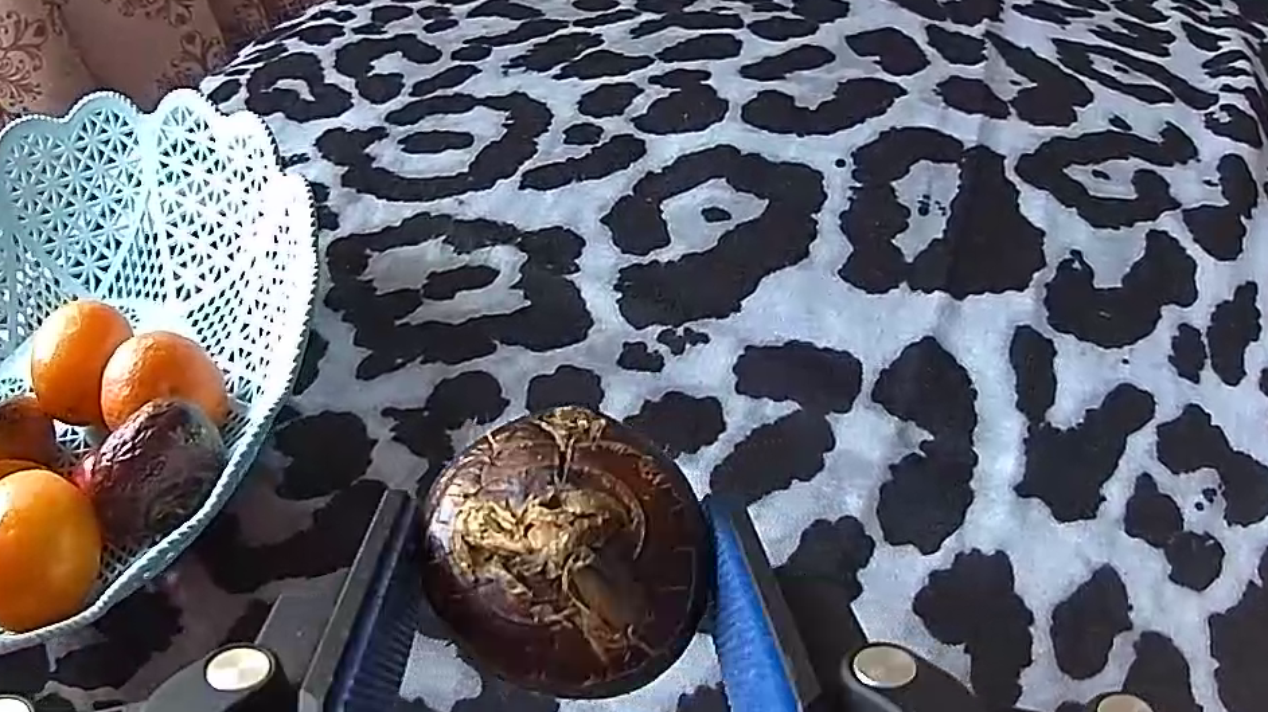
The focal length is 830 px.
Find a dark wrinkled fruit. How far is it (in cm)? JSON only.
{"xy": [565, 574], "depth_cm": 10.2}
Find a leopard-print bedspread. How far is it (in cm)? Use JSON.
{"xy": [1170, 325], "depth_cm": 19.4}
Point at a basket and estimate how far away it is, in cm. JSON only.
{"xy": [168, 216], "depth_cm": 28.3}
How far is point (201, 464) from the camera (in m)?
0.195
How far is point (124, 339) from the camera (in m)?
0.241
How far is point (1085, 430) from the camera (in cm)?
18.2
